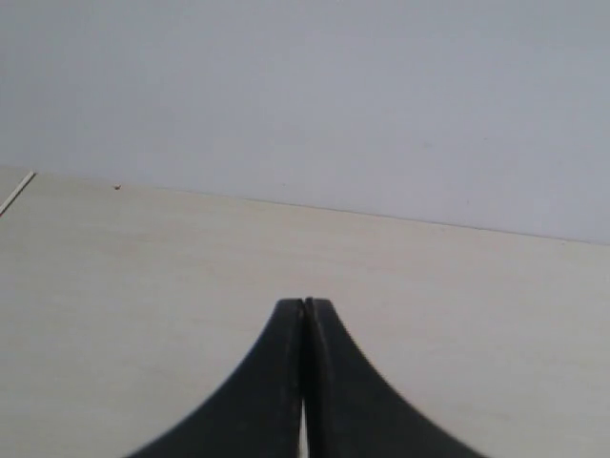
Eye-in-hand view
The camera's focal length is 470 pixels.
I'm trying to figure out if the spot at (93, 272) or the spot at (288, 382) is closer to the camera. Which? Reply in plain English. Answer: The spot at (288, 382).
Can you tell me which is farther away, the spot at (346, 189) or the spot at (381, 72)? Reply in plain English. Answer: The more distant is the spot at (346, 189).
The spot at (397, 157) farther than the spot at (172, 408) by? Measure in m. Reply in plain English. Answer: My estimate is 0.17 meters.
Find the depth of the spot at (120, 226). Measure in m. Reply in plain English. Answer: The camera is 0.61 meters from the spot at (120, 226).
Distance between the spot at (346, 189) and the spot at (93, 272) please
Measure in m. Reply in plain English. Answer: It's about 0.33 meters.
